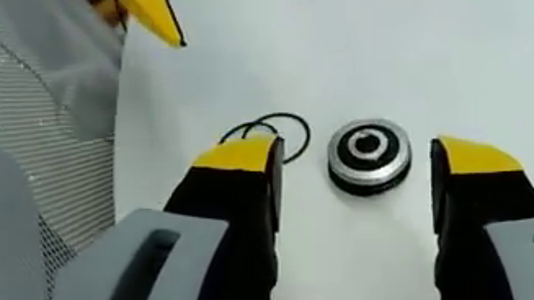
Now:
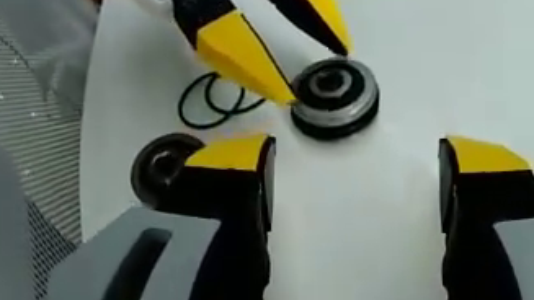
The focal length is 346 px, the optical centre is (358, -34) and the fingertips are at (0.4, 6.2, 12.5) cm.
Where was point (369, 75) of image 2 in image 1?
[402, 134]
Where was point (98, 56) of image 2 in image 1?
[126, 86]
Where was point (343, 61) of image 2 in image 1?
[378, 122]
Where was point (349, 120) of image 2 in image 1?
[383, 180]
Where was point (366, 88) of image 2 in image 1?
[400, 149]
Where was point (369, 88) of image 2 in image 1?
[403, 149]
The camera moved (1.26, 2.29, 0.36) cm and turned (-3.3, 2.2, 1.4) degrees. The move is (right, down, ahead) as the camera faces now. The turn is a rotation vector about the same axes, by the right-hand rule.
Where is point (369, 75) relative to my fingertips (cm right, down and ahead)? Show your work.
Same point in image 1: (402, 134)
Lens distortion: too large to triangulate
Depth ≈ 15.8 cm
Right of the camera ≈ 0.6 cm
Down from the camera ≈ 5.2 cm
Offset = (right, down, depth) - fingertips = (0.6, 5.2, 15.8) - (0.4, 6.2, 12.5) = (0.2, -1.0, 3.3) cm
Would closing now pinch that exact spot? no
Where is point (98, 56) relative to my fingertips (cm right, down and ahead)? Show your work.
Same point in image 1: (126, 86)
Lens distortion: too large to triangulate
Depth ≈ 21.2 cm
Right of the camera ≈ -20.6 cm
Down from the camera ≈ 7.2 cm
Offset = (right, down, depth) - fingertips = (-20.6, 7.2, 21.2) - (0.4, 6.2, 12.5) = (-21.0, 1.0, 8.7) cm
Would closing now pinch that exact spot? no
